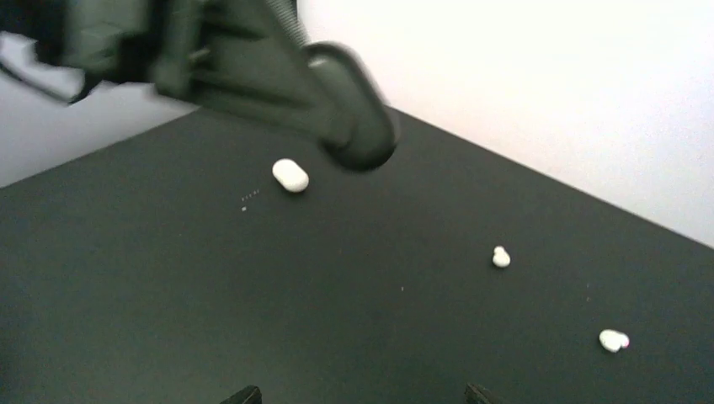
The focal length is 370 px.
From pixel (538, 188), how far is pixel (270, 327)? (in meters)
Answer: 0.477 m or so.
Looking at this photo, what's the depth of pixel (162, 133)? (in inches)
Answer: It's roughly 25.1 in from the lens.
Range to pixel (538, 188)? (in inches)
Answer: Roughly 23.8 in.
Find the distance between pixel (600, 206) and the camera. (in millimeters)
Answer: Around 581 mm.
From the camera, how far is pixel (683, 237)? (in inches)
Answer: Estimated at 21.3 in.
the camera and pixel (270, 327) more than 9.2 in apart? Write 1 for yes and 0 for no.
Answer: 1
